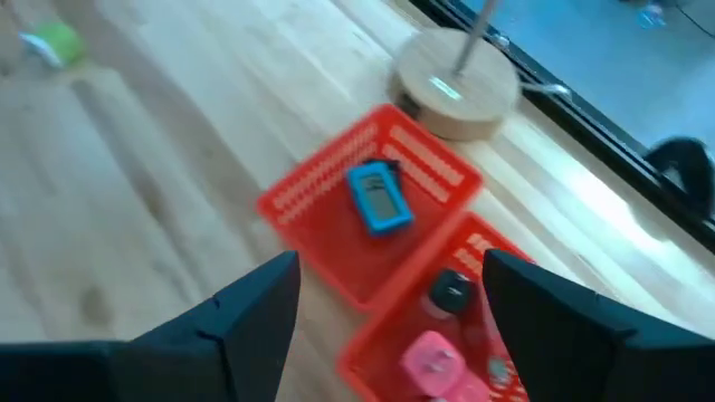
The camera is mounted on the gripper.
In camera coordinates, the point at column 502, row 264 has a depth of 0.095m.
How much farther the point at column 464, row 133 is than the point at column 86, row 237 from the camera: 0.091m.
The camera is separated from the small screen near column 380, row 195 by 0.297m.
